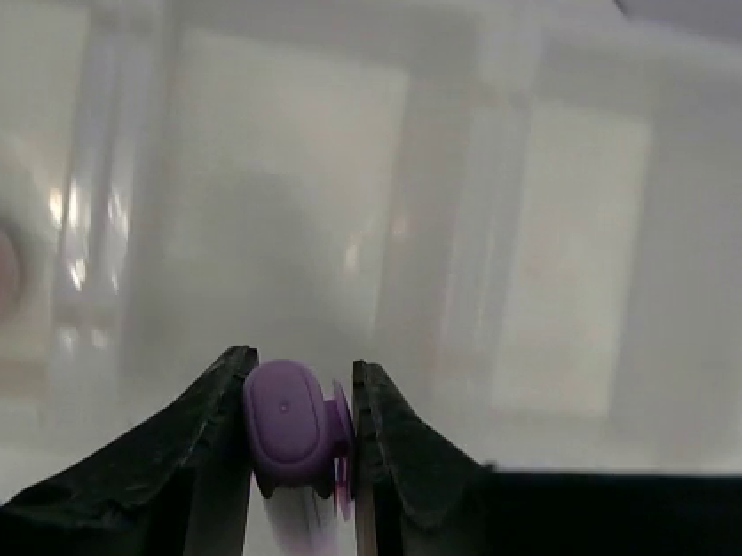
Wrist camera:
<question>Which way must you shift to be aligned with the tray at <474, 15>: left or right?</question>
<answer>right</answer>
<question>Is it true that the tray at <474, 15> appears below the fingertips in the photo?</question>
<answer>nope</answer>
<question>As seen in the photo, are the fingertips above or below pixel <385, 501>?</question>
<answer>above</answer>
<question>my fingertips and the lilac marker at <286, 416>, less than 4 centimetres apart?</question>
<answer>yep</answer>
